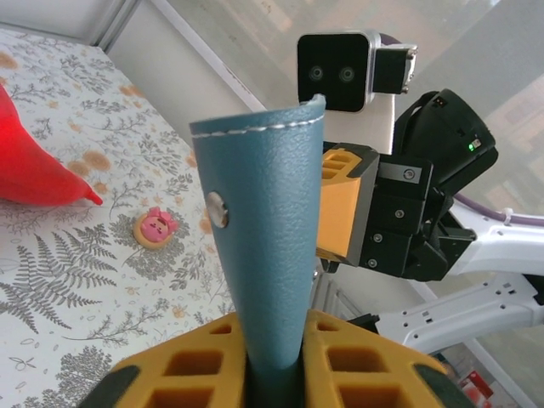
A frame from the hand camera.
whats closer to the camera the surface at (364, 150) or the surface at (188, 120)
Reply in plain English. The surface at (364, 150) is closer.
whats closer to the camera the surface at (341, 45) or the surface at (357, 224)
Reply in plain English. The surface at (357, 224) is closer.
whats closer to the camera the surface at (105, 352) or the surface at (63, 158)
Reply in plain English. The surface at (105, 352) is closer.
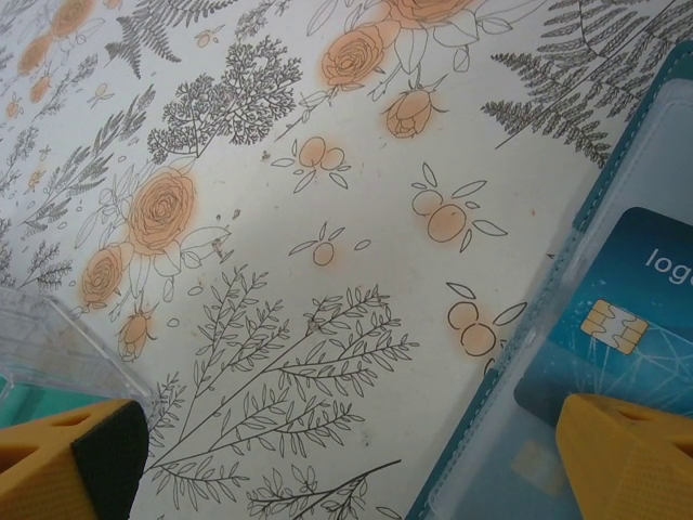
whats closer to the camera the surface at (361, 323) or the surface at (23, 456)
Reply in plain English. The surface at (23, 456) is closer.
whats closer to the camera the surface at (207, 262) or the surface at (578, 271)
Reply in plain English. The surface at (578, 271) is closer.
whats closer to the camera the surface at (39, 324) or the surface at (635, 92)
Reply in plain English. The surface at (635, 92) is closer.
